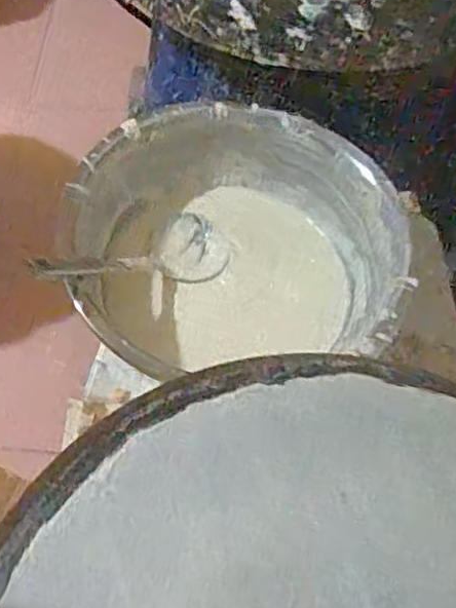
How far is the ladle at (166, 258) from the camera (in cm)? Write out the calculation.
Endpoints: (37, 277), (208, 221)
True size ≈ 22.6 cm
Size in pixels = √((208 - 37)² + (277 - 221)²) = 180 px
Focal length ≈ 650 px
Depth = focal length × true size / size in pixels = 650 × 22.6 / 180 = 81.6 cm
